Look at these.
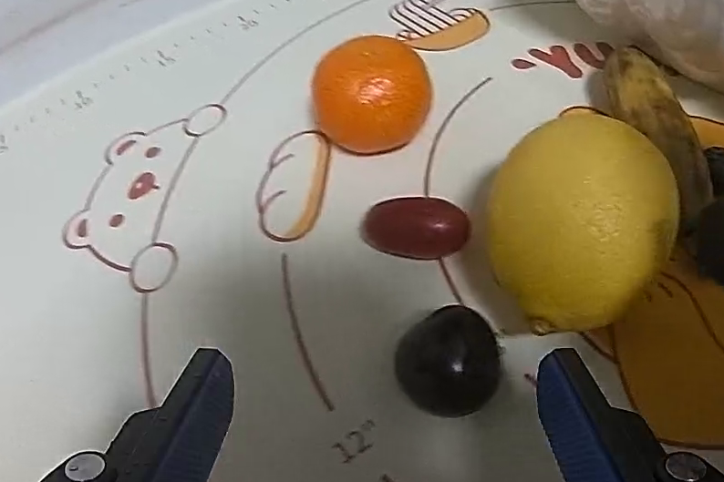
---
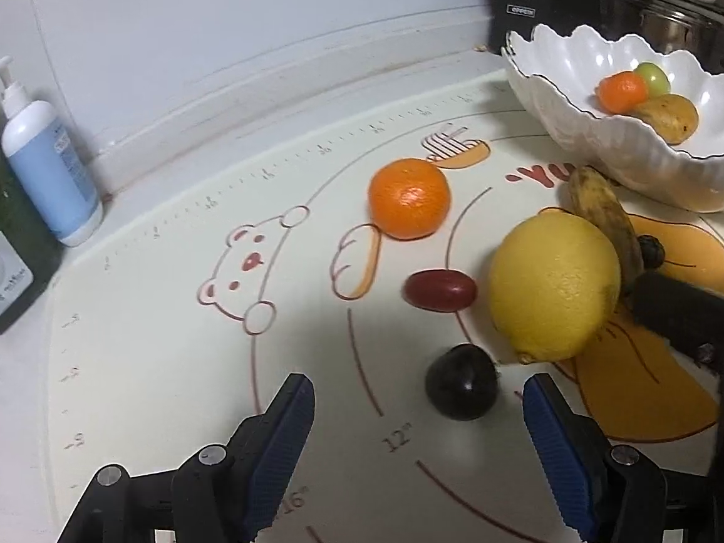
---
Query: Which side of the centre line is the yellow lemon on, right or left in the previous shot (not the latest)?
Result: Right.
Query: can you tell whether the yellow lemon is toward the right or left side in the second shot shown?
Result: Right.
